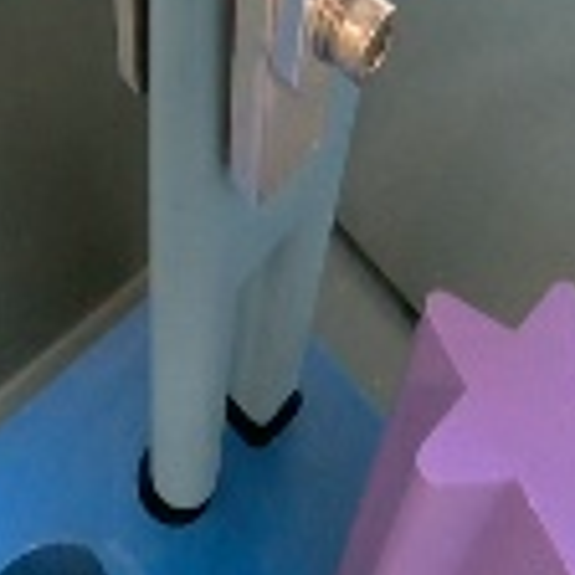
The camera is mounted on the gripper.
Need depth of the surface at <120, 485> from the camera. Measure in inches.
Answer: About 9.0 in
How far into the scene is the surface at <295, 151>, counting from the camera, in inches?
Answer: About 6.0 in
In this image, is the surface at <100, 551> over 20 in away from the camera?
Answer: No
